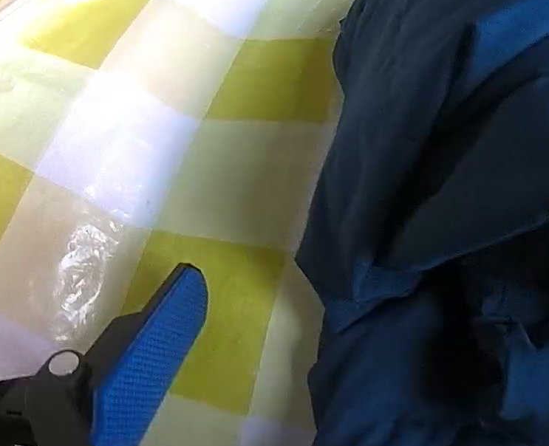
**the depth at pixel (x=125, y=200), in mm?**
The distance between the lens and pixel (x=125, y=200) is 167 mm.

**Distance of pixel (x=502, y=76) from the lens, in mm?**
Measured from the camera, pixel (x=502, y=76) is 56 mm away.

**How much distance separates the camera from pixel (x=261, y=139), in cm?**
From the viewpoint of this photo, pixel (x=261, y=139) is 17.9 cm away.

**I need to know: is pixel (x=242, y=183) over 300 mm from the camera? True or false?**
False

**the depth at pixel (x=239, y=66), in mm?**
The camera sees pixel (x=239, y=66) at a depth of 206 mm.

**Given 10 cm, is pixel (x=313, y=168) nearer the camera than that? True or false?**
False

